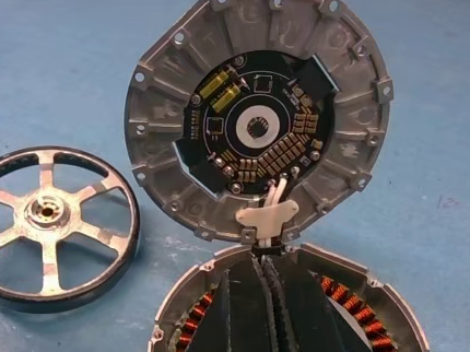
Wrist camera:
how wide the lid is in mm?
92 millimetres
